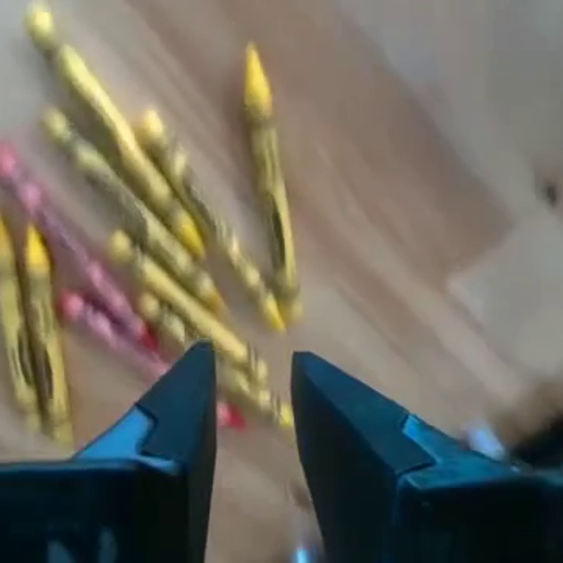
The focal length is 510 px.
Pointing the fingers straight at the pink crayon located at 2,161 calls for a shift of 8.5 cm to the left and 3.3 cm up.
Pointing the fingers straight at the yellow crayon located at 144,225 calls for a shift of 3.7 cm to the left and 1.0 cm up.
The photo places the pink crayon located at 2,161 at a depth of 17.5 cm.
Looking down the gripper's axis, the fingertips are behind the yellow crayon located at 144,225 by 8.4 cm.
